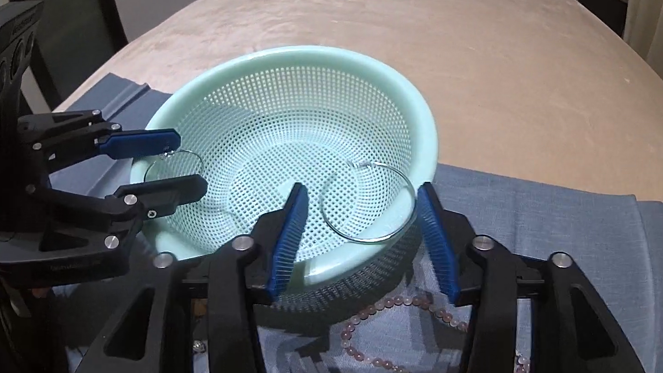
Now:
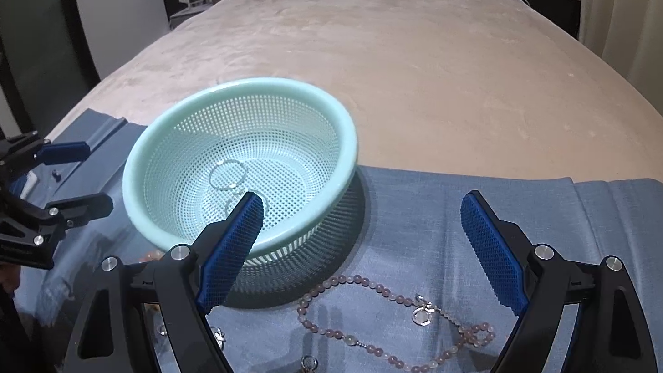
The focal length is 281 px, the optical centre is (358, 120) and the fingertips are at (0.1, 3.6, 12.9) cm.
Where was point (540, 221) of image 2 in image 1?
[604, 240]
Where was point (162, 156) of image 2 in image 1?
[187, 131]
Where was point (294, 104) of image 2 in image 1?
[349, 80]
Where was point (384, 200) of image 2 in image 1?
[449, 205]
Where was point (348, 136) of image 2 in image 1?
[426, 127]
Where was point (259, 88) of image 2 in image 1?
[307, 58]
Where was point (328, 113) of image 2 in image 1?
[394, 94]
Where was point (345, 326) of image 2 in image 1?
[396, 355]
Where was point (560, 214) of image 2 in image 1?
[625, 235]
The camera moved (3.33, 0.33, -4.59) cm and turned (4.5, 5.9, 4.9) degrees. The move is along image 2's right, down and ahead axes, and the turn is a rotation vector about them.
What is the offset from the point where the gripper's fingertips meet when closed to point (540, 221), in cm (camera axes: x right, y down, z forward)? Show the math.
In image 1: (604, 240)
Lens distortion: too large to triangulate
Depth by eye ≈ 21.0 cm
Right of the camera ≈ 17.1 cm
Down from the camera ≈ 9.4 cm
Offset = (right, down, depth) − fingertips = (17.1, 9.4, 21.0) − (0.1, 3.6, 12.9) = (17.0, 5.8, 8.1) cm
Between the fingers? no
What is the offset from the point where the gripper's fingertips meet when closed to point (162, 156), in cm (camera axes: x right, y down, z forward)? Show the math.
In image 1: (187, 131)
Lens distortion: too large to triangulate
Depth by eye ≈ 22.8 cm
Right of the camera ≈ -19.4 cm
Down from the camera ≈ 3.6 cm
Offset = (right, down, depth) − fingertips = (-19.4, 3.6, 22.8) − (0.1, 3.6, 12.9) = (-19.5, 0.0, 9.9) cm
Between the fingers? no
